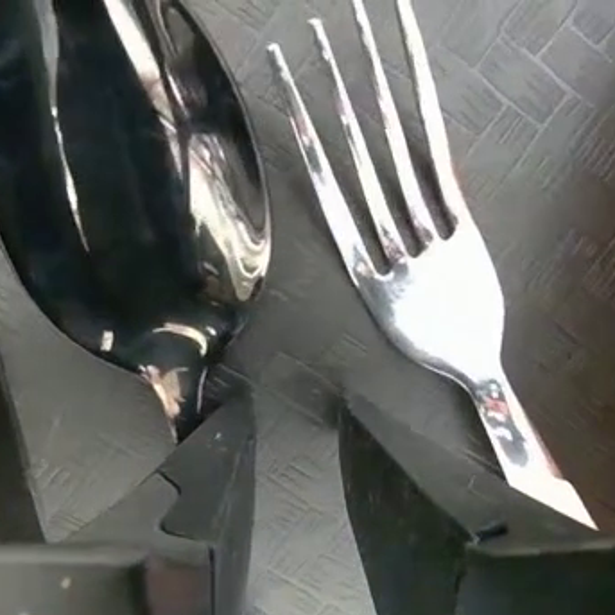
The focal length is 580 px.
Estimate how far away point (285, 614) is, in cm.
11.8
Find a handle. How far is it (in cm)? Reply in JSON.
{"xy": [528, 465], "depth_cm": 11.5}
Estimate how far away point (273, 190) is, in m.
0.102
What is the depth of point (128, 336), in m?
0.094
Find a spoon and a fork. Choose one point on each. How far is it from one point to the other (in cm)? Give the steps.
Spoon: at (121, 151), depth ≈ 8.6 cm
Fork: at (431, 289), depth ≈ 10.6 cm
Offset across the image ≈ 5.6 cm
Depth offset = 10.6 - 8.6 = 2.0 cm
Total distance = √(offset across the image² + depth offset²) = √(5.6² + 2.0²) = 5.9 cm
